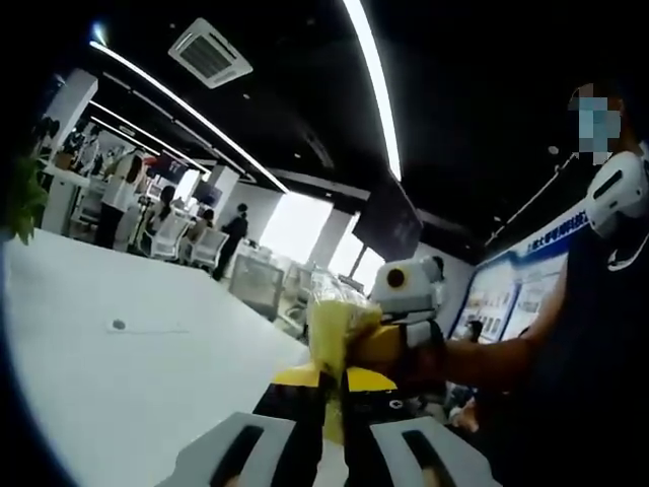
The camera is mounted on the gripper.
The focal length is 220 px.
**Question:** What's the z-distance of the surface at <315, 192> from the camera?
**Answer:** 189.1 inches

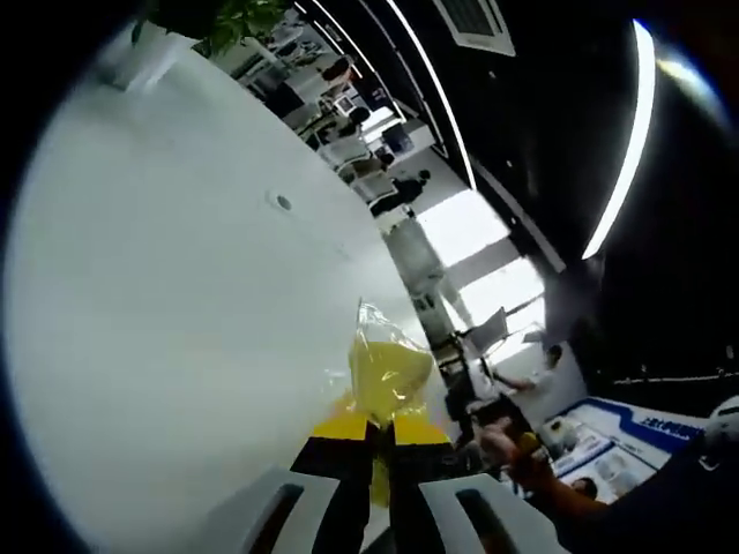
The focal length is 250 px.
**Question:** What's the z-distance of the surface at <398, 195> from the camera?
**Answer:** 127.8 inches

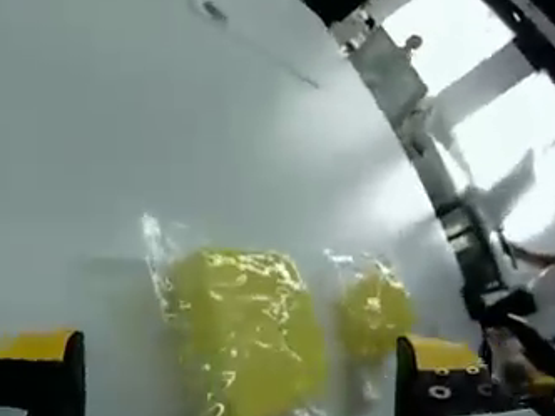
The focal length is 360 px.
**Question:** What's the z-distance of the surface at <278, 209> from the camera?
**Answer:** 10.5 inches

